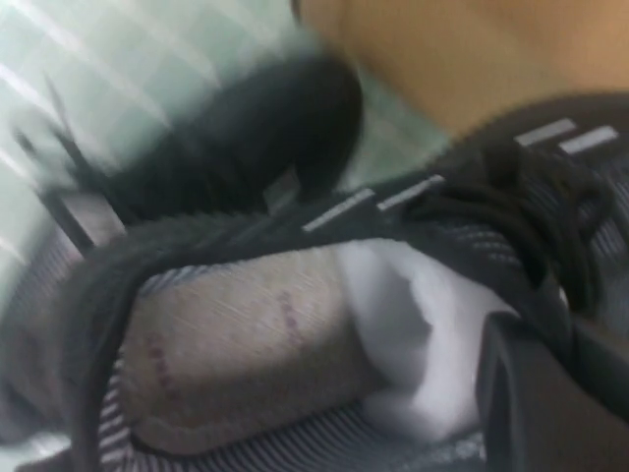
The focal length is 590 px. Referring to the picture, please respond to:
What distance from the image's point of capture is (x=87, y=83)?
0.535m

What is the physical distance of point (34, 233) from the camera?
484mm

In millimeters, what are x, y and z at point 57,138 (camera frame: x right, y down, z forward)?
(-219, -95, 517)

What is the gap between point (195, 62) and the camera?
1.765 ft

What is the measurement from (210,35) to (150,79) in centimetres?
6.8

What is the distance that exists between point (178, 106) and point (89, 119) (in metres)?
0.078

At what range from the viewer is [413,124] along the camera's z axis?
49.5cm

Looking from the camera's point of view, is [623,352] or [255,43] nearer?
[623,352]

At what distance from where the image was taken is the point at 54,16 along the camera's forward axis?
1.832ft

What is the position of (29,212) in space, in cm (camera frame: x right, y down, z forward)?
(-23.2, -2.9, 49.5)

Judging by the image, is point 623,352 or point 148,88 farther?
point 148,88

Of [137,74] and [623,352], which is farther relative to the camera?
[137,74]

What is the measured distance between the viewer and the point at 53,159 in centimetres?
50.9

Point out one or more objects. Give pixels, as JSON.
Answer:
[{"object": "brown box", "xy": [473, 49]}]

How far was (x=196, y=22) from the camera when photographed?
55.1cm

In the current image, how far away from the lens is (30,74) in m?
0.541

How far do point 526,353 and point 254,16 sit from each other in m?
0.515

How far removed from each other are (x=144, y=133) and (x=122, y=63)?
75 millimetres
